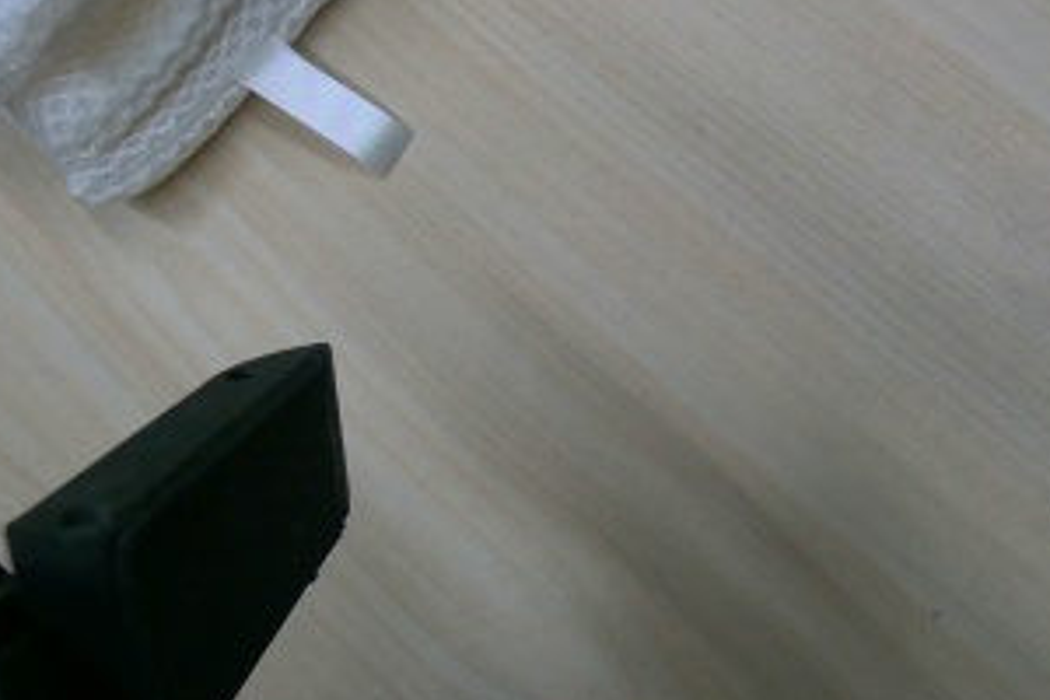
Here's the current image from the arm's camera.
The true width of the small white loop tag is 1.1 cm.
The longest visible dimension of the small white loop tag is 3.3 cm.
